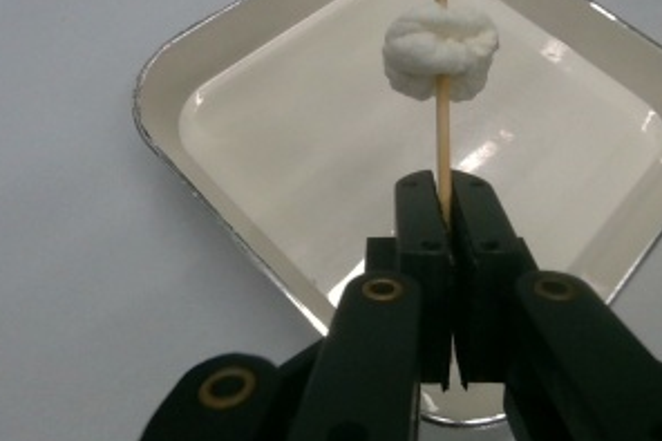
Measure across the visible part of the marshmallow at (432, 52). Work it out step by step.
Actual size ≈ 2.2 cm
Endpoints: (383, 52), (493, 52)
Size in pixels = 493 − 383 = 110 px
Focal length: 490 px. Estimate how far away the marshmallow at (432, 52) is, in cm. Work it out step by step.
Distance from the camera = focal length × actual size ÷ size in pixels = 490 × 2.2 ÷ 110 = 9.8 cm
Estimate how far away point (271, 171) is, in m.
0.156
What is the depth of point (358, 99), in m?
0.172
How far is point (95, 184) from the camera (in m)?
0.151
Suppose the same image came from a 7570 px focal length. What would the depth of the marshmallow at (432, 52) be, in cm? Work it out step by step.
Distance from the camera = focal length × actual size ÷ size in pixels = 7570 × 2.2 ÷ 110 = 151.4 cm
